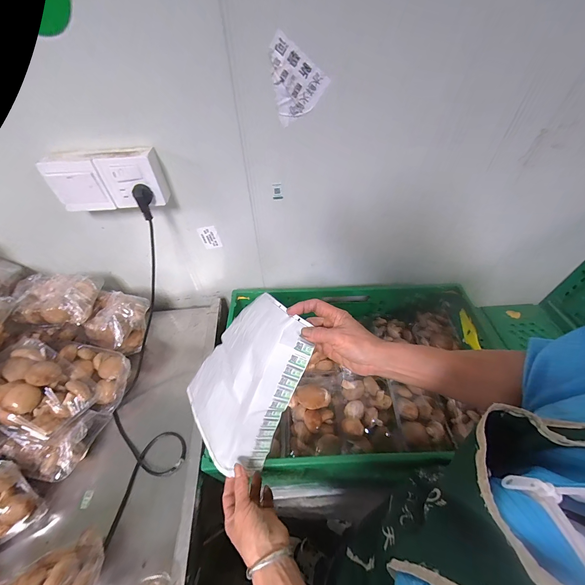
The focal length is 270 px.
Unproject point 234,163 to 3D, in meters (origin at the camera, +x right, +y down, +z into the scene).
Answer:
(-0.106, -0.235, 0.487)

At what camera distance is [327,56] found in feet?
1.177

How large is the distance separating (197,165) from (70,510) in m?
0.645

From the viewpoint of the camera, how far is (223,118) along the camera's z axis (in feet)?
1.429

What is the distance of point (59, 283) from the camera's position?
54.2 cm

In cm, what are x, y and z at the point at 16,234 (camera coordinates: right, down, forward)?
(-56.6, -12.0, 54.9)

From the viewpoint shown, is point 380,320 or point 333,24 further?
point 380,320

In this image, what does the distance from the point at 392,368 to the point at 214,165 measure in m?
0.449

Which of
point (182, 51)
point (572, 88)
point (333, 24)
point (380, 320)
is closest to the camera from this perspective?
point (333, 24)

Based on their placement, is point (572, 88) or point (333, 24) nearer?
point (333, 24)

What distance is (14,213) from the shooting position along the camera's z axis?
0.517 m

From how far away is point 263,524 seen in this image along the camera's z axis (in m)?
0.340

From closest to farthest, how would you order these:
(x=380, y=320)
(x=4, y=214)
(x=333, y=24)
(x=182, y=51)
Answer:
(x=333, y=24) < (x=182, y=51) < (x=4, y=214) < (x=380, y=320)

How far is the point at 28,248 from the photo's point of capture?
574 mm

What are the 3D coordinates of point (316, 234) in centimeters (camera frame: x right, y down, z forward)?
(5.7, -13.7, 63.4)

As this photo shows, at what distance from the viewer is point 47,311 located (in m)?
0.514

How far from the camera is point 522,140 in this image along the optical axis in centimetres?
52.8

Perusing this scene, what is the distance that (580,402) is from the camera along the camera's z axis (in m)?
0.226

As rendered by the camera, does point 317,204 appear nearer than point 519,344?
Yes

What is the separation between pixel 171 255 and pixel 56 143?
0.862 ft

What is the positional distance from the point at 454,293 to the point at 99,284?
2.873 feet

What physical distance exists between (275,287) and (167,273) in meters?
0.272

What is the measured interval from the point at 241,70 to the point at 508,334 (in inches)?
37.87
